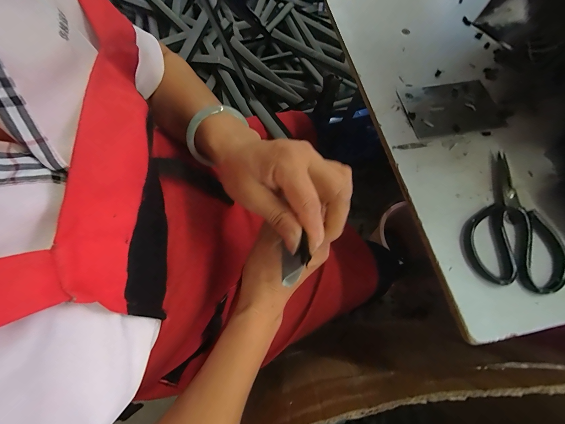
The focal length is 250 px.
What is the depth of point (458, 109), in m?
0.372
